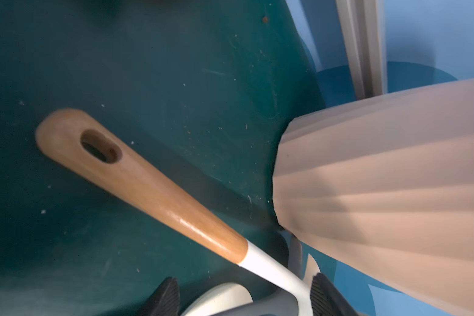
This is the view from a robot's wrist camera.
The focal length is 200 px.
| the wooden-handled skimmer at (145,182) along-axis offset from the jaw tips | 2.2 centimeters |
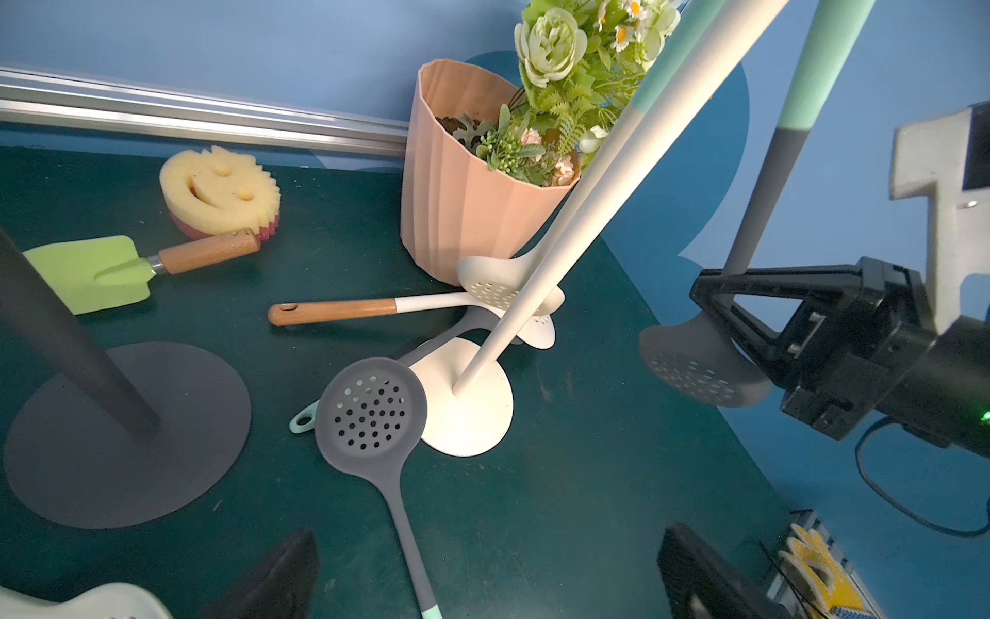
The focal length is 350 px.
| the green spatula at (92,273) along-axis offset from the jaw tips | 22.3 centimeters |
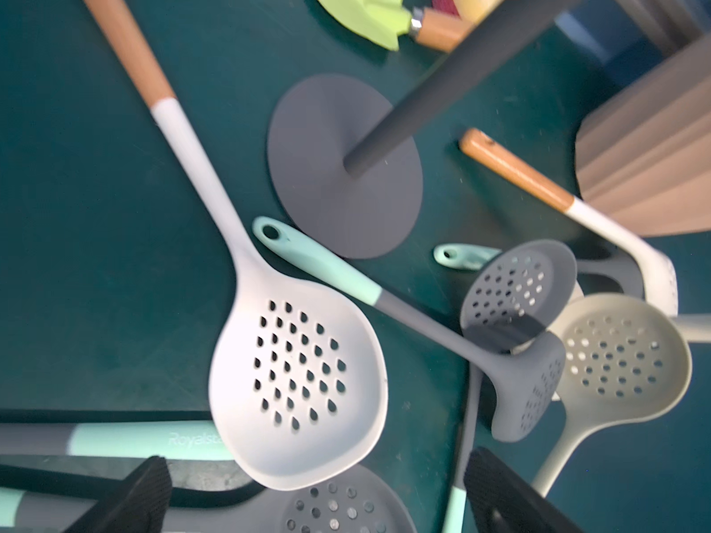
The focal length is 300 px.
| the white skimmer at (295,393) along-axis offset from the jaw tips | 7.7 centimeters |
